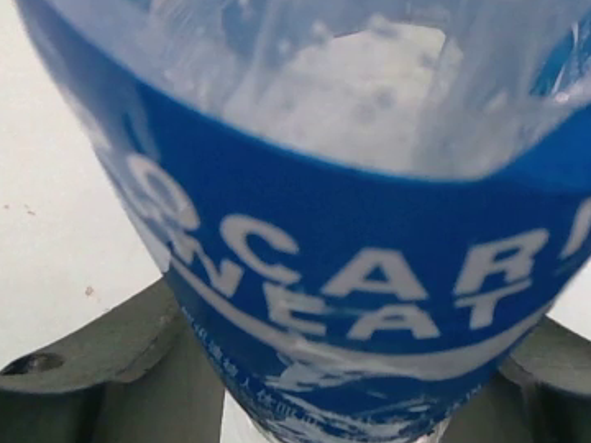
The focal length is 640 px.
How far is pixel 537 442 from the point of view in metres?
0.063

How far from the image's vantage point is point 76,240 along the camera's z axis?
12.98 inches

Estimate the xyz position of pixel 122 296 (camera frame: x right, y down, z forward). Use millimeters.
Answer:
(-82, 35, 315)

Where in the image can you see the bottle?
[365,179]

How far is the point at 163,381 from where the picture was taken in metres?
0.085

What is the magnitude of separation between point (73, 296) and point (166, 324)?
244 millimetres

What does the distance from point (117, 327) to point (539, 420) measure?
58 mm

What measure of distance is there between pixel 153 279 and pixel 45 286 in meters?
0.057

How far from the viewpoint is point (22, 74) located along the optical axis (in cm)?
36.8

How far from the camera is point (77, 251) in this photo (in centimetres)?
32.8

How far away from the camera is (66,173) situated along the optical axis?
13.47 inches

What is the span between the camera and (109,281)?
319 mm

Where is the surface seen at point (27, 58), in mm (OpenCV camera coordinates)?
(-154, -94, 370)

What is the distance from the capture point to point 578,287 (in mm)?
262
